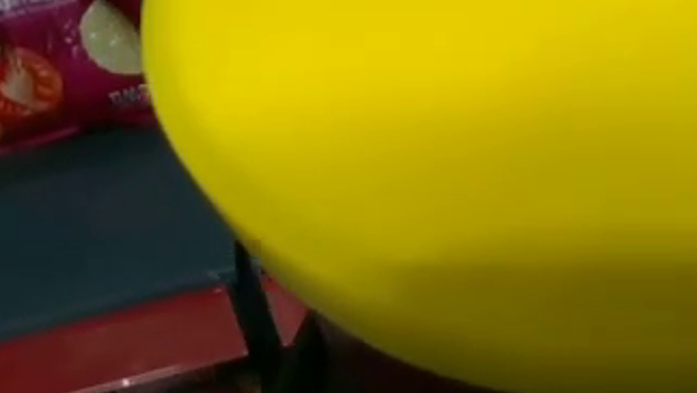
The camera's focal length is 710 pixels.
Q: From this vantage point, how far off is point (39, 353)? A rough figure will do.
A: The depth is 37 cm.
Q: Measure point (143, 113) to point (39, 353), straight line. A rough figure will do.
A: Straight line: 19 cm.
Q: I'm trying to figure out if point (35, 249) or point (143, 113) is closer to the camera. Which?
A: Pretty sure it's point (35, 249).
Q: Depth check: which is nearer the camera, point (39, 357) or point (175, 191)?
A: Point (39, 357).
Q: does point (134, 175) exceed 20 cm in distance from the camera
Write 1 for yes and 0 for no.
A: 1
